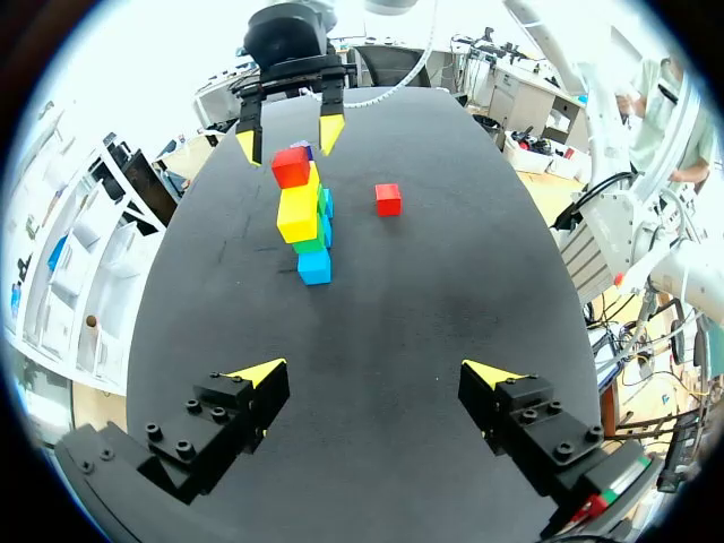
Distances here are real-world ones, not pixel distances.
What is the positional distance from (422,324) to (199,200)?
0.454 metres

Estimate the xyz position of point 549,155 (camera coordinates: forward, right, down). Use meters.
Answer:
(1.387, 1.472, -1.011)

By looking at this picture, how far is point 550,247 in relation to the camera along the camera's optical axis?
0.918 feet

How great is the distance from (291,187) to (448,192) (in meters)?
0.229

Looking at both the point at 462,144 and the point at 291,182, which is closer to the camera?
the point at 291,182

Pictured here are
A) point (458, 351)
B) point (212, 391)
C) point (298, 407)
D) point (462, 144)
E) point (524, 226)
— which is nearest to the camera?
point (212, 391)

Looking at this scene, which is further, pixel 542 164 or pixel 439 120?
pixel 542 164

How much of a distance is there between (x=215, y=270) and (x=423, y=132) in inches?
18.08

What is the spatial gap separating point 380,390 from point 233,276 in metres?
0.228

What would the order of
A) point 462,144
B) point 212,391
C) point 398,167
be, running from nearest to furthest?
point 212,391 < point 398,167 < point 462,144

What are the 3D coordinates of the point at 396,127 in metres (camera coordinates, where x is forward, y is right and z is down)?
(0.437, 0.051, -0.320)

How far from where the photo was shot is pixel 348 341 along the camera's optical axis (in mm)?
233

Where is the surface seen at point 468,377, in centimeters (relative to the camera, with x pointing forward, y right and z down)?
(9.3, 4.3, 4.5)

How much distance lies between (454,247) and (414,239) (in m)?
0.051

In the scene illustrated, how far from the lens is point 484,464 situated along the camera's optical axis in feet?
0.528

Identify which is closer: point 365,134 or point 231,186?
point 231,186

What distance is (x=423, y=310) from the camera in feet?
0.804

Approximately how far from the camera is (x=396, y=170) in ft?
1.178

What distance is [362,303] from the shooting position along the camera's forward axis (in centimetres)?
25.2

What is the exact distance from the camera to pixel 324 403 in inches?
7.98

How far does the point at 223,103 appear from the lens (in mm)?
2062

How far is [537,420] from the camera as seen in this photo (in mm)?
51

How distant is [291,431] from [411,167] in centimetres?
40.0
